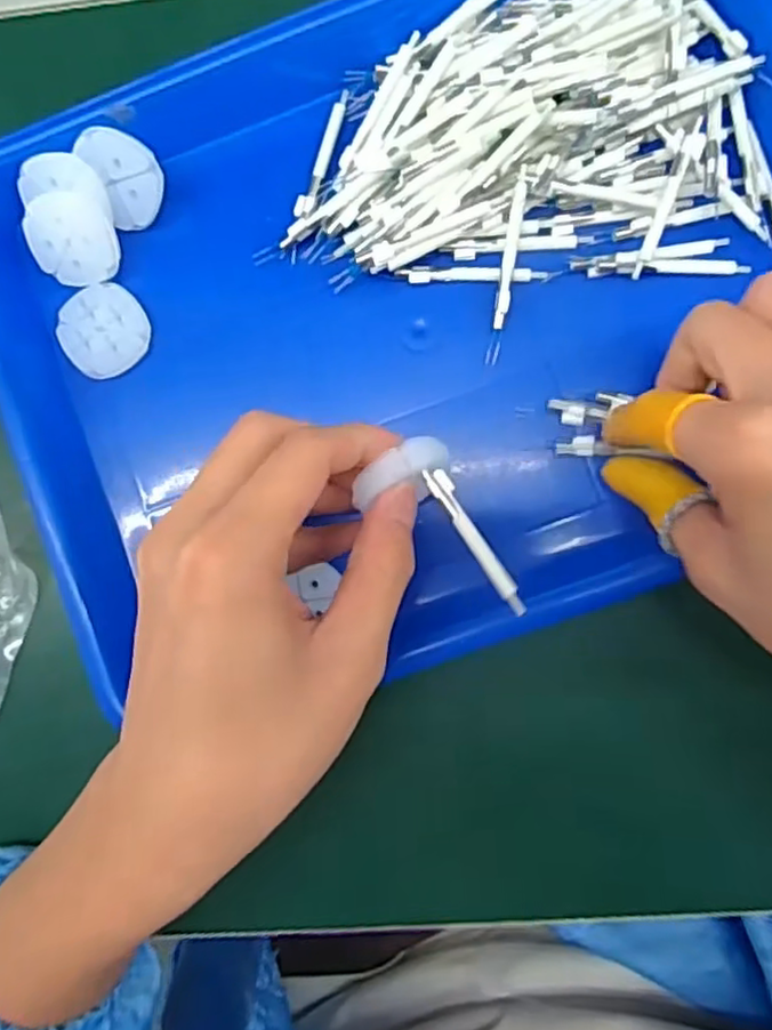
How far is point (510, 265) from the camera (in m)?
0.281
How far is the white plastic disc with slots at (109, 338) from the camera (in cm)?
29.6
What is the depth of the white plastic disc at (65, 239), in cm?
29.1
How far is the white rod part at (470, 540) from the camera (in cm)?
24.1
